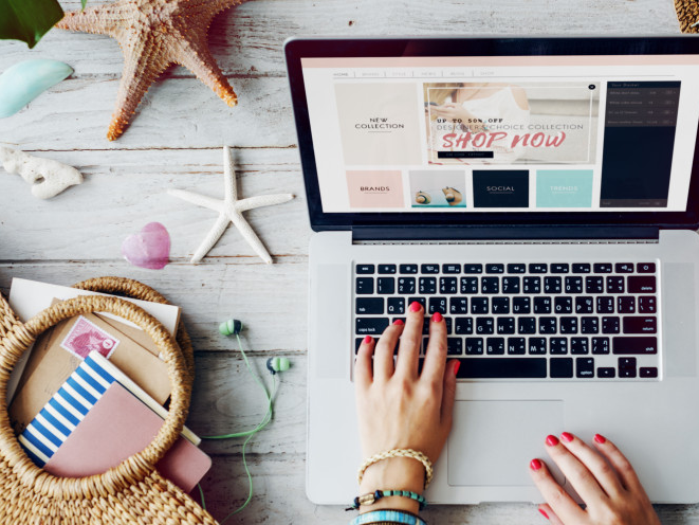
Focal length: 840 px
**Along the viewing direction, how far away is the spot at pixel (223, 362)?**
30.7 in

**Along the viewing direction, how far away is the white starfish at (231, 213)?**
31.0 in

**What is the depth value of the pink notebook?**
28.5 in

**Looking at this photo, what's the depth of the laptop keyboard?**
29.5 in

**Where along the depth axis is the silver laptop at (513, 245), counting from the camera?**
29.9 in

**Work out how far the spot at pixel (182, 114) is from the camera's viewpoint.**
31.9 in

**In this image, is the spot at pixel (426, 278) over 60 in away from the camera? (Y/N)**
N

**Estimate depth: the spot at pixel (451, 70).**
26.7 in

